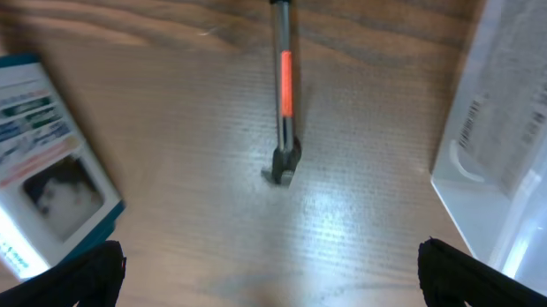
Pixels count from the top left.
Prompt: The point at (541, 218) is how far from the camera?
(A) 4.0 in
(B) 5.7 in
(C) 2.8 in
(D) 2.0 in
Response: (A)

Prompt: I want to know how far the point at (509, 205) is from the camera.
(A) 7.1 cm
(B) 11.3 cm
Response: (B)

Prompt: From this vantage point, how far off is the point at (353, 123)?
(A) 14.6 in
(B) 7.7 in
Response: (B)

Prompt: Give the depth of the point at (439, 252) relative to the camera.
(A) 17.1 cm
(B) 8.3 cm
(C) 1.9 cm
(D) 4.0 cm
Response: (B)

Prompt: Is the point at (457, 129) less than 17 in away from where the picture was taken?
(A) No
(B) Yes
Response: (B)

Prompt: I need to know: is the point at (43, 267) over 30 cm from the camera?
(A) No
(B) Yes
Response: (A)

